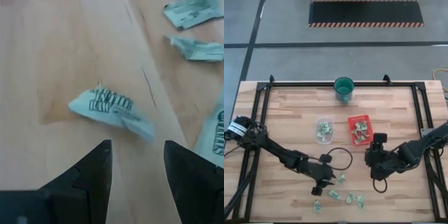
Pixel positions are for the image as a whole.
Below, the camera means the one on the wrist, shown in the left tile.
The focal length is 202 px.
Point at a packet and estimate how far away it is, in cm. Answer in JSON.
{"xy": [113, 111], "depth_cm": 11.6}
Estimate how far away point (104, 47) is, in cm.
16.2
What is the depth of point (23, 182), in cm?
11.0
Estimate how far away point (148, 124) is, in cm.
12.2
